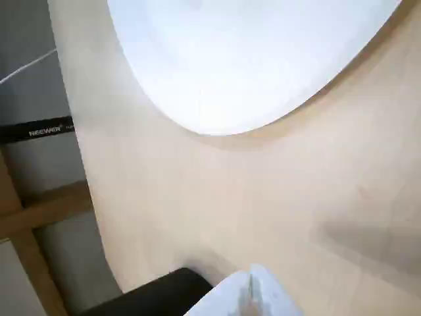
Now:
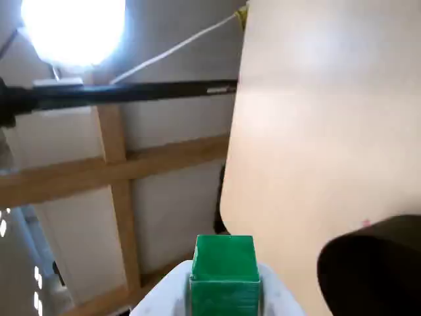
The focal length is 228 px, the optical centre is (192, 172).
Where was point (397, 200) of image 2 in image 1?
[176, 250]
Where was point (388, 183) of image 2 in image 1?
[167, 233]
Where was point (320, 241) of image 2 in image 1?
hidden
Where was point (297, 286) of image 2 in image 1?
out of view
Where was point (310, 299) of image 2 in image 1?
out of view
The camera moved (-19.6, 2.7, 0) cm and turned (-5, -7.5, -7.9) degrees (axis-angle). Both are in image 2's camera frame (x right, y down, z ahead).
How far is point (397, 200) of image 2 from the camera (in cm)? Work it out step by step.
Same point in image 1: (176, 250)
Lens distortion: small
Corrected for the turn = (176, 250) rotated by (5, 7.5, 7.9) degrees = (197, 227)
Shift in x = 197 - 397 = -200 px
Pixels from centre = 197 - 192 = 5 px
Depth = (focal length * move right - pixels from centre * move ahead) / shift = (228 * (-19.6) - 5 * 0) / (-200) = (-4468.8 - 0) / (-200) = -4468.8 / (-200) = 22.3 cm
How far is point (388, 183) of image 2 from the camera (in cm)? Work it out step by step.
Same point in image 1: (167, 233)
Lens distortion: small
Corrected for the turn = (167, 233) rotated by (5, 7.5, 7.9) degrees = (190, 210)
Shift in x = 190 - 388 = -198 px
Pixels from centre = 190 - 192 = -2 px
Depth = (focal length * move right - pixels from centre * move ahead) / shift = (228 * (-19.6) - (-2) * 0) / (-198) = (-4468.8 - 0) / (-198) = -4468.8 / (-198) = 22.6 cm
